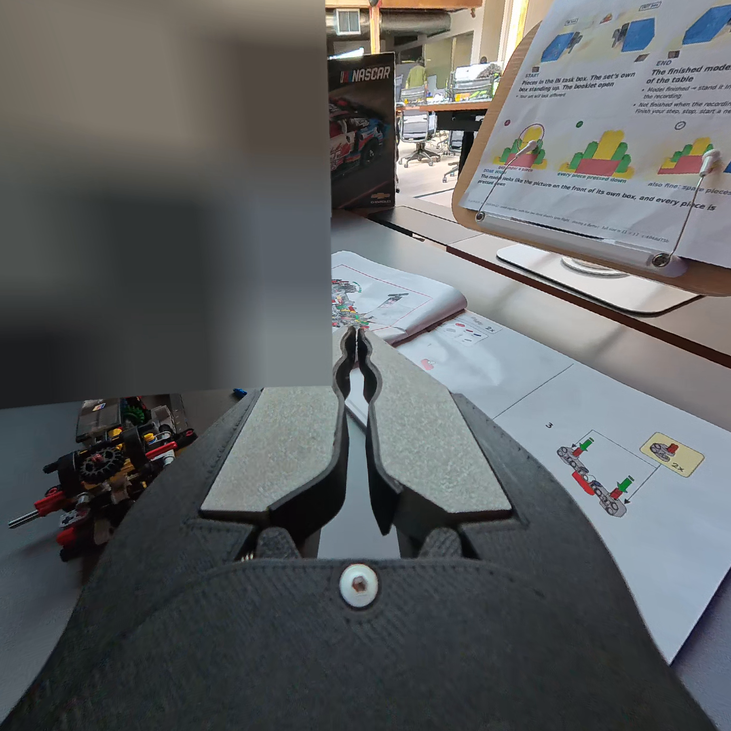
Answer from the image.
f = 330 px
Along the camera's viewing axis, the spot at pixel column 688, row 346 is 31.1 cm out.
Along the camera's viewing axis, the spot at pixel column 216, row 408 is 27.5 cm out.
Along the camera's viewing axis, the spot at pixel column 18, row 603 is 17.2 cm out.
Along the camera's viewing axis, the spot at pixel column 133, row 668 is 4.1 cm out.
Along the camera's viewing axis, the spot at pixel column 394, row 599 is 4.9 cm out.
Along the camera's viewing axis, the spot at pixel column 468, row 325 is 34.7 cm out.
